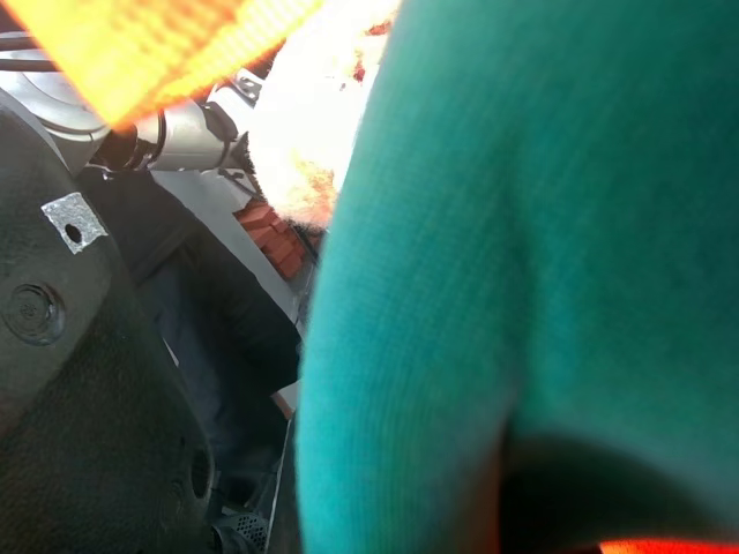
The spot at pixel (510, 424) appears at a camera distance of six centimetres.
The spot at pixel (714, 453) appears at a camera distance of six centimetres.
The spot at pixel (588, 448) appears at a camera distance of six centimetres.
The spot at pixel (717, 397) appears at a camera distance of five centimetres.
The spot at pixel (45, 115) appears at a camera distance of twenty-four centimetres.
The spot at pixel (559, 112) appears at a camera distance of five centimetres.
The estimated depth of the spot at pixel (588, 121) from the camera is five centimetres.
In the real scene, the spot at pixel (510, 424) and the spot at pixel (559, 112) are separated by four centimetres, point to point.
